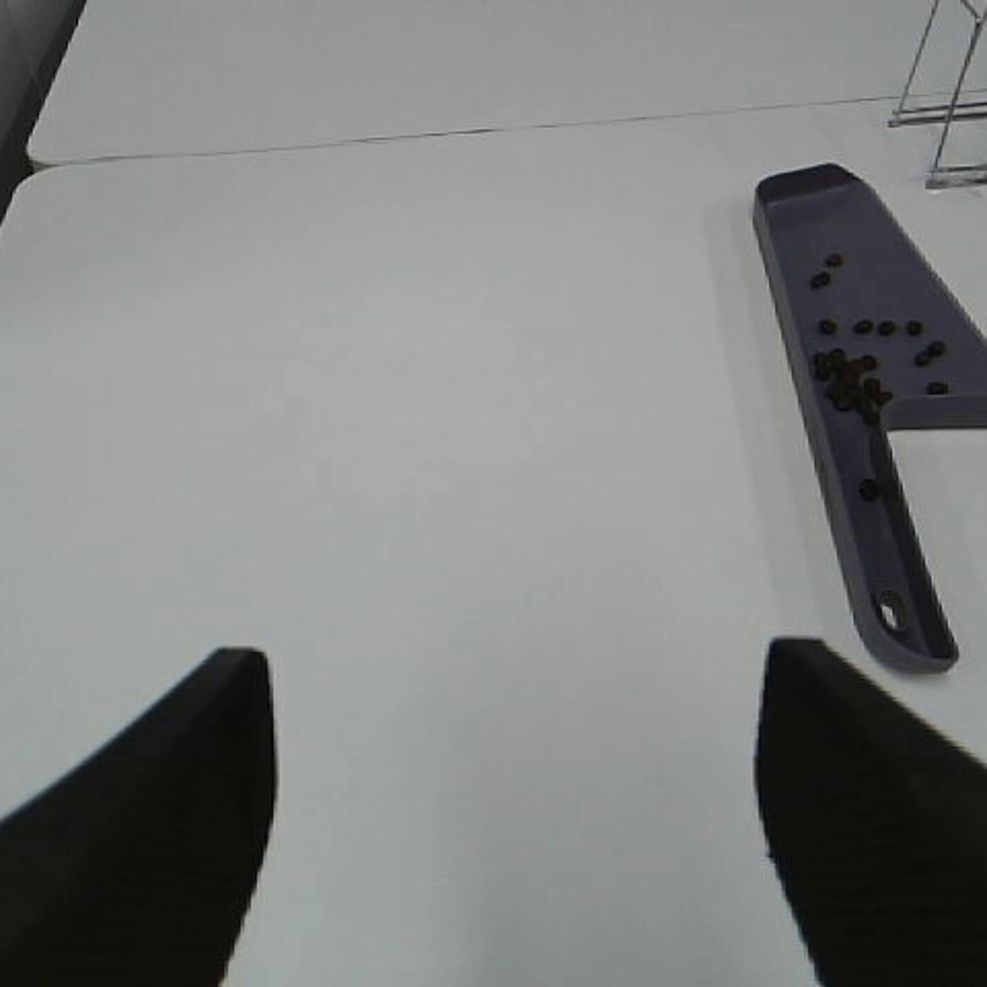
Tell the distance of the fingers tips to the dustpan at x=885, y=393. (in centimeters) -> 42 centimetres
